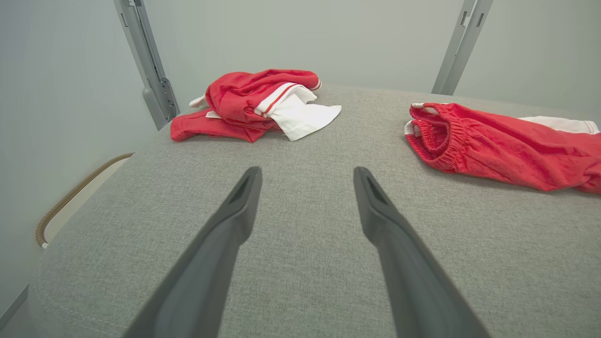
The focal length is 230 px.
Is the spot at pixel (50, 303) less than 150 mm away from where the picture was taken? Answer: No
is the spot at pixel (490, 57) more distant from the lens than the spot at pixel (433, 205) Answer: Yes
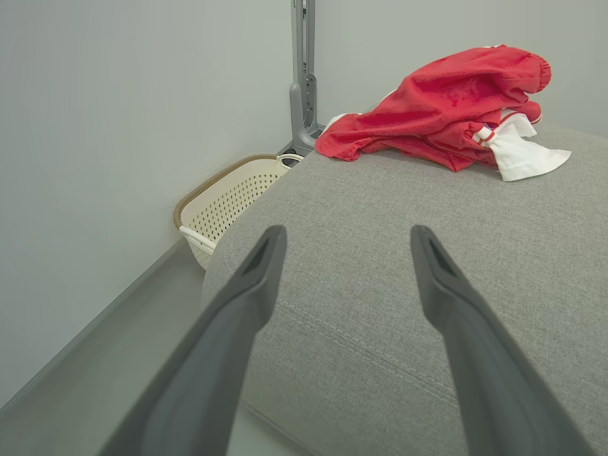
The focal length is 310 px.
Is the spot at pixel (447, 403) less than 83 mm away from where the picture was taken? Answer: No
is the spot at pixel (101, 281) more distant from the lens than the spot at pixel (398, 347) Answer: Yes
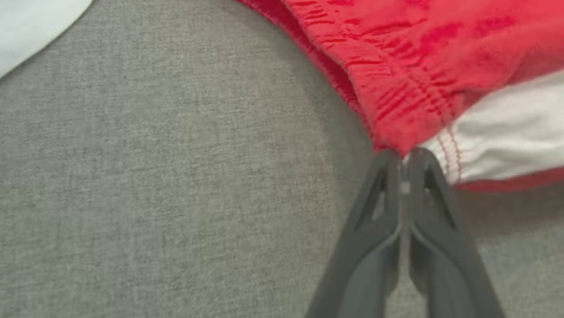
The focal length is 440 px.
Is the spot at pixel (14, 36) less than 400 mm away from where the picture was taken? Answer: Yes
